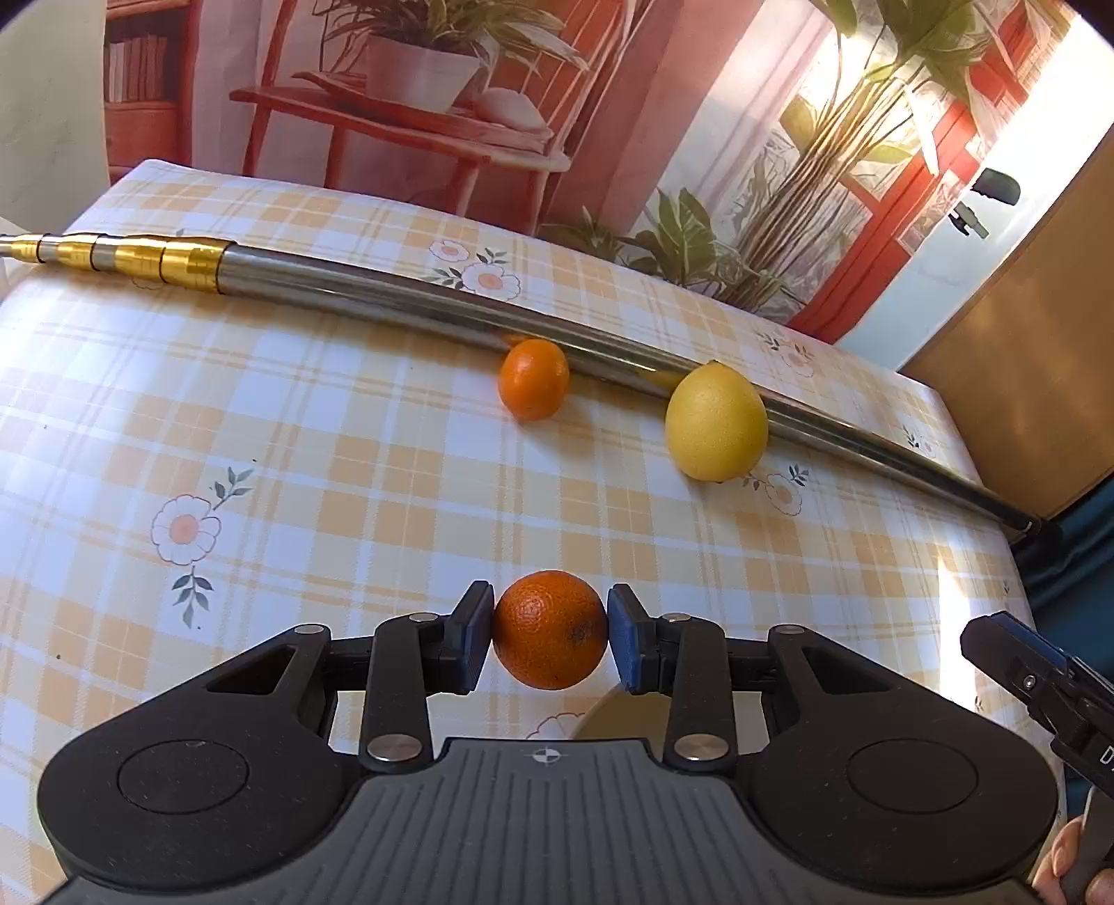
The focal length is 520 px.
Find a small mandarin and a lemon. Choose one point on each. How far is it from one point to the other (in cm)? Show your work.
Small mandarin: pixel (532, 380), depth ≈ 24.2 cm
Lemon: pixel (716, 422), depth ≈ 24.7 cm
Gap across the image ≈ 9.2 cm
Depth gap = 24.7 − 24.2 = 0.5 cm
Straight-line distance = √(gap across the image² + depth gap²) = √(9.2² + 0.5²) = 9.2 cm
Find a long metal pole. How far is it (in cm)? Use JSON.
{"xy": [390, 302], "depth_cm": 24.9}
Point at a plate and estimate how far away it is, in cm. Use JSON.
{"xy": [613, 717], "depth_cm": 17.0}
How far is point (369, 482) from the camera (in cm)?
21.4
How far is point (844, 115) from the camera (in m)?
0.45
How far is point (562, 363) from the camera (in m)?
0.25
